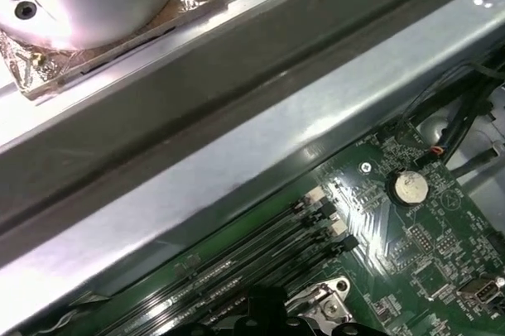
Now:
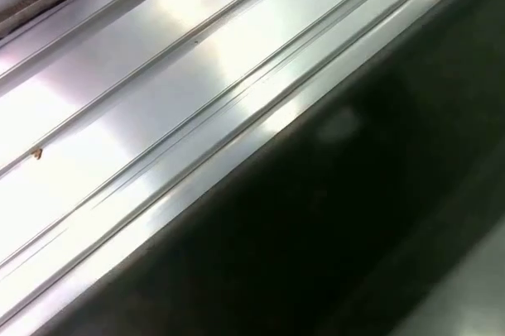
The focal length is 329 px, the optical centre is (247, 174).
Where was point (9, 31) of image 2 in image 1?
[114, 57]
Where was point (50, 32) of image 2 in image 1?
[143, 59]
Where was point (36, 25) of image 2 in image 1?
[134, 53]
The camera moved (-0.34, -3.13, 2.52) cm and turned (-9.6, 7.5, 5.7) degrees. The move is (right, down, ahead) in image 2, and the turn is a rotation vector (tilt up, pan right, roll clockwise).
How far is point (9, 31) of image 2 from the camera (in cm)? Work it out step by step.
Same point in image 1: (114, 57)
Lens distortion: small
Without the rotation = (114, 57) rotated by (9.6, -7.5, -5.7) degrees = (31, -2)
Shift in y = -2 - 31 = -33 px
Pixels from centre = -2 - 174 = -176 px
Depth = (focal length × move down - pixels from centre × move ahead) / shift = (329 × (-3.13) - (-176) × 2.52) / (-33) = (-1029.77 - (-443.52)) / (-33) = -586.25 / (-33) = 17.8 cm
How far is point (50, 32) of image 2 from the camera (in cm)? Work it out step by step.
Same point in image 1: (143, 59)
Lens distortion: small
Without the rotation = (143, 59) rotated by (9.6, -7.5, -5.7) degrees = (67, -1)
Shift in y = -1 - 32 = -33 px
Pixels from centre = -1 - 174 = -175 px
Depth = (focal length × move down - pixels from centre × move ahead) / shift = (329 × (-3.13) - (-175) × 2.52) / (-33) = (-1029.77 - (-441)) / (-33) = -588.77 / (-33) = 17.8 cm
